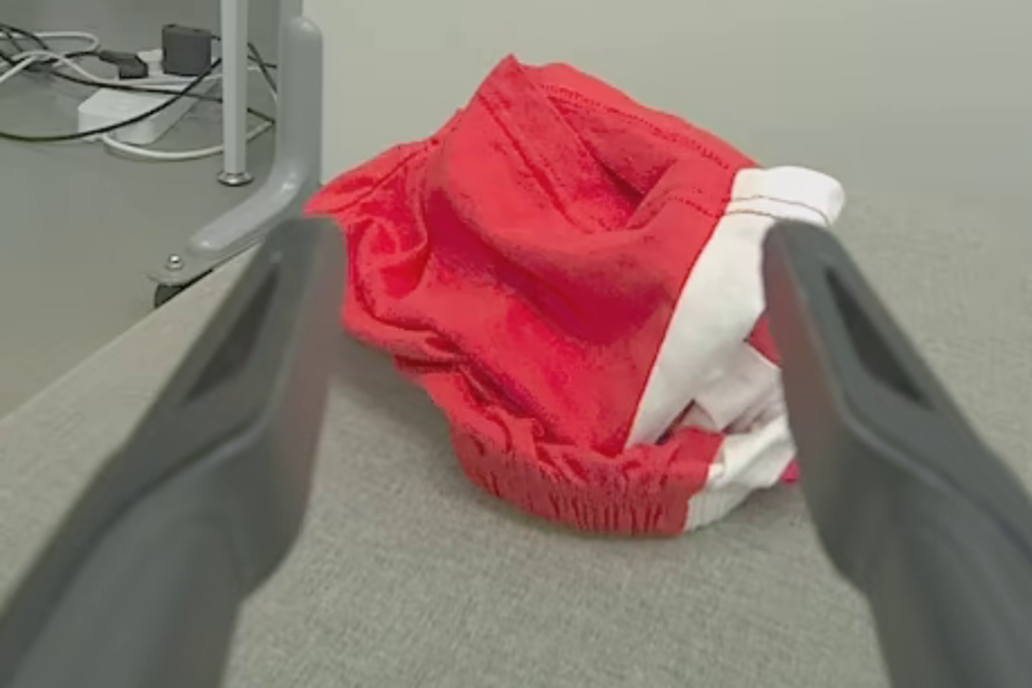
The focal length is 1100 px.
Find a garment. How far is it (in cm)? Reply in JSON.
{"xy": [590, 322], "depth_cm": 30.1}
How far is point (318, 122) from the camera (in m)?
1.080
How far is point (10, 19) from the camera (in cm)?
163.6
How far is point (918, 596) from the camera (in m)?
0.070
